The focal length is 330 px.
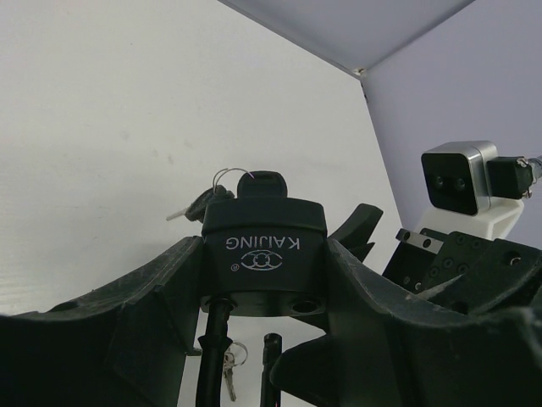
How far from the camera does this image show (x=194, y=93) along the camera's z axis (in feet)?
1.24

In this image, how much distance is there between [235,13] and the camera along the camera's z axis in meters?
0.48

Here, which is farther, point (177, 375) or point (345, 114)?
point (345, 114)

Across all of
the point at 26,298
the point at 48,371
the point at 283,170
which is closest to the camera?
the point at 48,371

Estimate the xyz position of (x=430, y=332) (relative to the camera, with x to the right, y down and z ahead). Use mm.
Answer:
(21, 17, 45)

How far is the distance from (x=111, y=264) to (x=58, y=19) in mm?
225

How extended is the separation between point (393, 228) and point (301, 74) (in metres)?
0.32

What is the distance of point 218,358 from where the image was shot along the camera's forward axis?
0.397 ft

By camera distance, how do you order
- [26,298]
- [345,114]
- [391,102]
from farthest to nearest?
[391,102], [345,114], [26,298]

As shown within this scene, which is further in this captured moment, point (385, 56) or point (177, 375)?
point (385, 56)

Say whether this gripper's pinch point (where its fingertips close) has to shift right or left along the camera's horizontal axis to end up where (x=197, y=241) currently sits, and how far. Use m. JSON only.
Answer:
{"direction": "left", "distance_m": 0.027}

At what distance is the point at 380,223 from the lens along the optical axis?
1.910 ft

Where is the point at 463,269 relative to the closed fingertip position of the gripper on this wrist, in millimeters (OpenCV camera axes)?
(103, 16, 21)

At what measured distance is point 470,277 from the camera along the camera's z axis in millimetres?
144

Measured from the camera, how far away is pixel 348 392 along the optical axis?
0.10 m

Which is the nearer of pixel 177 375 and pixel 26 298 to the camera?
pixel 177 375

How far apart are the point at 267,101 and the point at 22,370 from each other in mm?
455

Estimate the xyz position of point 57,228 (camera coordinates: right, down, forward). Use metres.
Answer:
(-0.161, 0.016, 0.243)

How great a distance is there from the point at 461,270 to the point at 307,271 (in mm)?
93

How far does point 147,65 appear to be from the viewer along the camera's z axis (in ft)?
1.13

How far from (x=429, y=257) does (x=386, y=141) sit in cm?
58.5

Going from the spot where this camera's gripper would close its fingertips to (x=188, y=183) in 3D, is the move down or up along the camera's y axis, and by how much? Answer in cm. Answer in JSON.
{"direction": "up", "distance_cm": 4.0}

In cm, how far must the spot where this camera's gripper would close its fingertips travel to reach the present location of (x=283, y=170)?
30.1

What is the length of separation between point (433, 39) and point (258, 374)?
27.68 inches

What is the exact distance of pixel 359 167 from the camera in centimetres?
59.3

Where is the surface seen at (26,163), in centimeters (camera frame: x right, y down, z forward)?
(-18.4, -3.2, 24.3)

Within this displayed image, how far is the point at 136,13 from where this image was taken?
1.170ft
